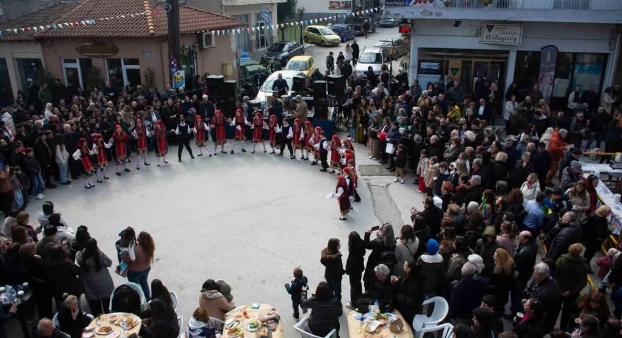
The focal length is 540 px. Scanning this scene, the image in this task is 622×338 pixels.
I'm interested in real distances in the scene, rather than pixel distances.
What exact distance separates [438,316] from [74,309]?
4.78 meters

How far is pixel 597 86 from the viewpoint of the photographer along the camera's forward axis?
1814 cm

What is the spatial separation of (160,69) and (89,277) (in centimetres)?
1431

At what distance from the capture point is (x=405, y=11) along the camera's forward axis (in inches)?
715

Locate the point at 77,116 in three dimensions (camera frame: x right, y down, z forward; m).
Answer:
(-6.53, -1.48, 15.09)

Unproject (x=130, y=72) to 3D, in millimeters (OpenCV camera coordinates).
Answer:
(-7127, -3810, 21250)

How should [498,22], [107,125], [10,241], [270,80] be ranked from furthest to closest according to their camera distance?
1. [270,80]
2. [498,22]
3. [107,125]
4. [10,241]

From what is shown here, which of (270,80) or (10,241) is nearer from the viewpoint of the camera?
(10,241)

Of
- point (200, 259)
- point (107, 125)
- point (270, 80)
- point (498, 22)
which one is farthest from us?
point (270, 80)

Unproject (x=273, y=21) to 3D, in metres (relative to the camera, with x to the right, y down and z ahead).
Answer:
(-2.39, -9.44, 34.41)

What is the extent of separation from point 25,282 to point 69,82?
15.7 meters

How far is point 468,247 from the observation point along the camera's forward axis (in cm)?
789

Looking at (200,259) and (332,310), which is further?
(200,259)

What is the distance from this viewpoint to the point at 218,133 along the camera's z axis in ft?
52.0

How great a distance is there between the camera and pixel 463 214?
357 inches

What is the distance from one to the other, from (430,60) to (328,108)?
4030 millimetres

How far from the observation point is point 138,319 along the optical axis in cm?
716

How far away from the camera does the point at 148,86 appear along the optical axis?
812 inches

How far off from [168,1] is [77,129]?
667 centimetres

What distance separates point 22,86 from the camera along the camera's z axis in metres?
22.2

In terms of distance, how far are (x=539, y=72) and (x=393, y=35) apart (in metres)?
23.8

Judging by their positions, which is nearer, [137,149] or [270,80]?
[137,149]

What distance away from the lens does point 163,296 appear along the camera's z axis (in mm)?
6895
